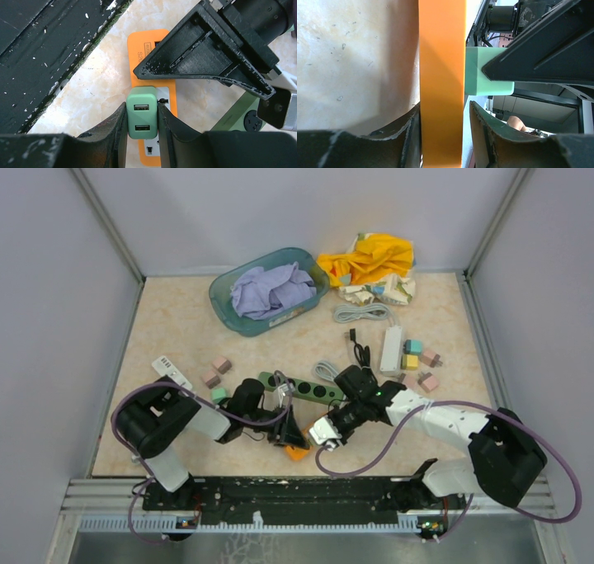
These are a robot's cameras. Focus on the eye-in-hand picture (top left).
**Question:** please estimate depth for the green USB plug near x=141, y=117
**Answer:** 4.9 inches

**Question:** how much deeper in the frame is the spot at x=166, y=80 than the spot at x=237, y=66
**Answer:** 1.3 inches

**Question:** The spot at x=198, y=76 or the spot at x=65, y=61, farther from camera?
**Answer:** The spot at x=65, y=61

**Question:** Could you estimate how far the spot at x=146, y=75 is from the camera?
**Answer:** 5.6 inches

